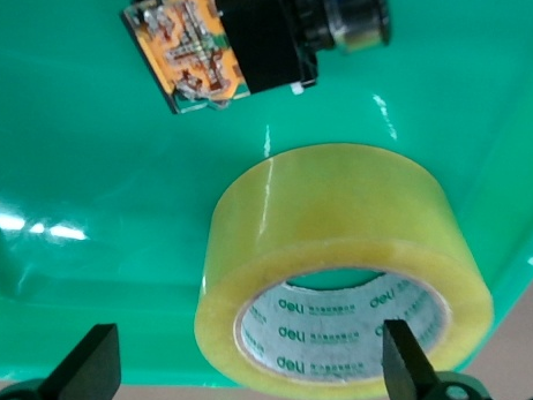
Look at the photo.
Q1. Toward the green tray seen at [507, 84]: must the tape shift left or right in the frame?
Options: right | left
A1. right

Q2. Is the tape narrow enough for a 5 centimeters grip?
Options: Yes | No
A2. No

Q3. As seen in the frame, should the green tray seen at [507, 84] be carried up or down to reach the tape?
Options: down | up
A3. down

